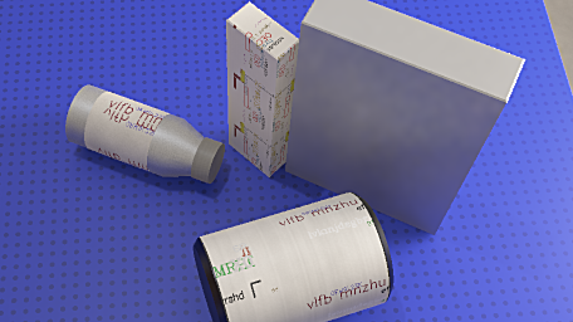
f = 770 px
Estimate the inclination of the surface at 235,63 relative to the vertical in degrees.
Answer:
0°
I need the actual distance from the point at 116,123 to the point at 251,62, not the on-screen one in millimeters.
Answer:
119 mm
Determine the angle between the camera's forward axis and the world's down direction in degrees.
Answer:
31°
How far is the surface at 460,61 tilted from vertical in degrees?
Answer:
90°
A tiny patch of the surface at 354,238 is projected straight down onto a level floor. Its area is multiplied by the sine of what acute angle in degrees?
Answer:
81°
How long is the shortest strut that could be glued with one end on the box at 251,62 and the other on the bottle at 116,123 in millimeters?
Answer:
13 mm
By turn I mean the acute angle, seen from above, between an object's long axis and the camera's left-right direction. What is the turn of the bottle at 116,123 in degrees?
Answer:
21°
